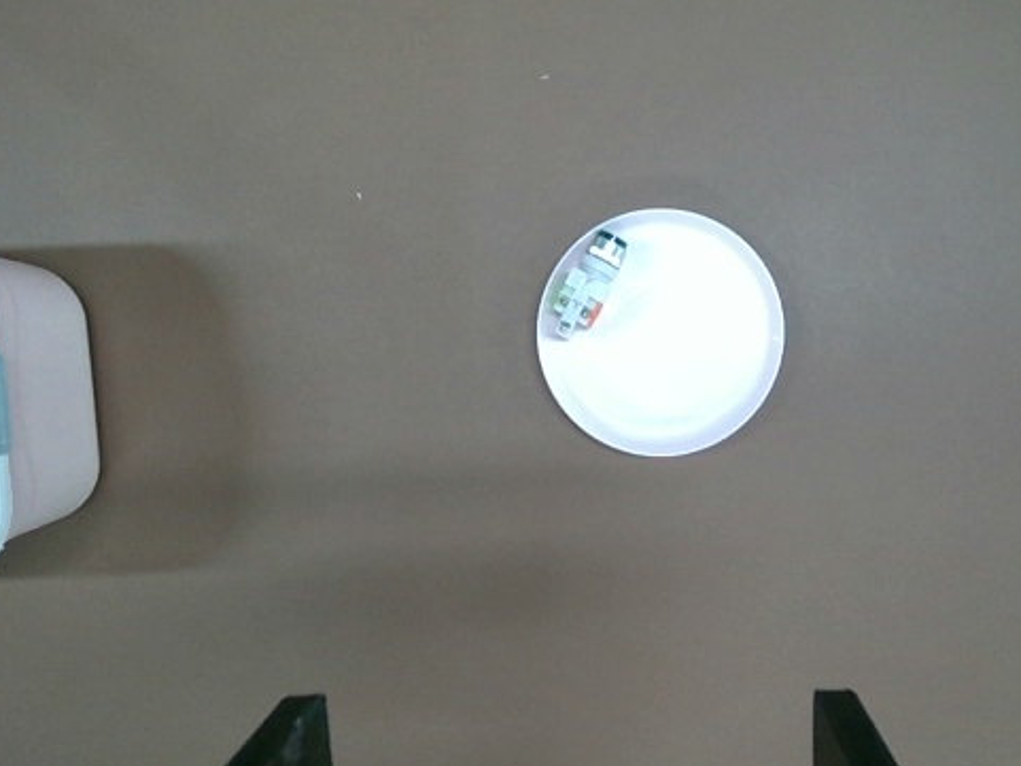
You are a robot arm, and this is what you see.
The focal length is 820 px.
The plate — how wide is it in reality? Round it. 18 cm
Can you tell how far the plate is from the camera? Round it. 63 cm
